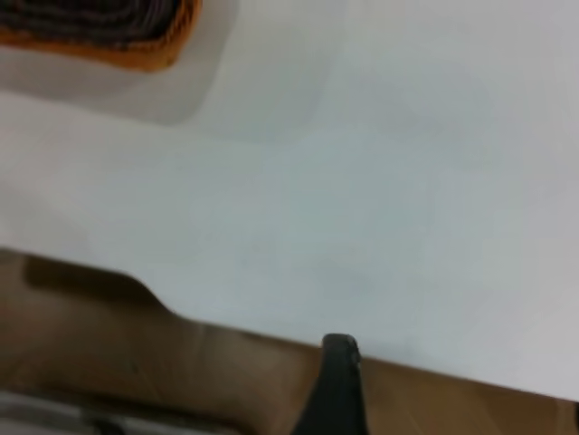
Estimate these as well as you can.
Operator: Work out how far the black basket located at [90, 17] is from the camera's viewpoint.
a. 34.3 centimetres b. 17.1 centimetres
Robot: a
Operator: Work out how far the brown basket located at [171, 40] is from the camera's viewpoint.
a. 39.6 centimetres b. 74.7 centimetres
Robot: a
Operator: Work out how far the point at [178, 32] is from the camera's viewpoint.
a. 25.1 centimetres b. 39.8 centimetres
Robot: b
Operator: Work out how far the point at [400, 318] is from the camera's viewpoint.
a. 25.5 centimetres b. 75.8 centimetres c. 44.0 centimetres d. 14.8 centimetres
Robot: c
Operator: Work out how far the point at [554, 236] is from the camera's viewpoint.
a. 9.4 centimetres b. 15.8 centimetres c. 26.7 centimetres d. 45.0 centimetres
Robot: d
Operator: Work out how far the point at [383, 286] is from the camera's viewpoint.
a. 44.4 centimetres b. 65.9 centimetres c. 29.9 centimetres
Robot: a
